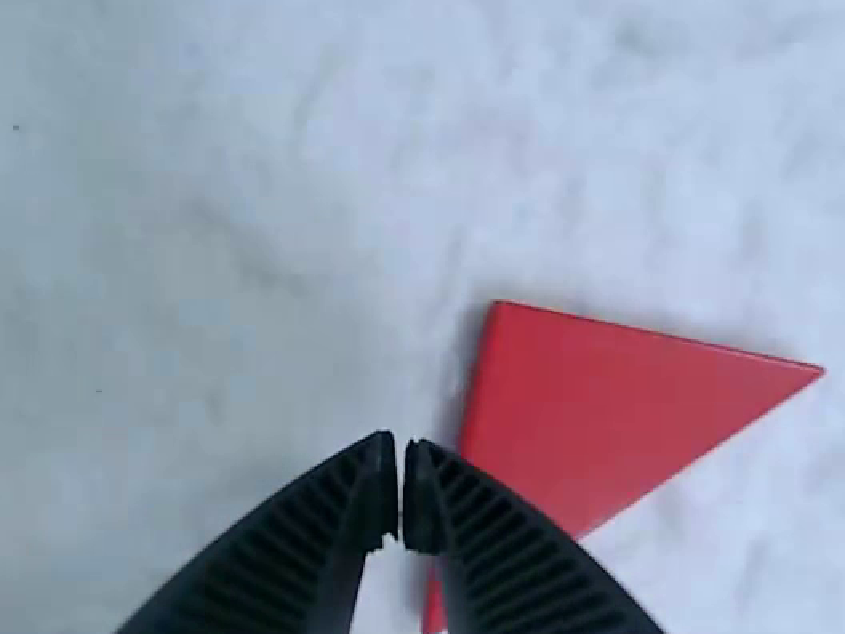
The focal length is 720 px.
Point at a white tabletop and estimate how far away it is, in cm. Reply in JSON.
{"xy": [165, 186], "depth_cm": 14.4}
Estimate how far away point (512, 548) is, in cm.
10.0
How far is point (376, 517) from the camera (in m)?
0.12
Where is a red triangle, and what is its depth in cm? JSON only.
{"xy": [596, 425], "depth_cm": 14.8}
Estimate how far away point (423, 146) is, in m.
0.15
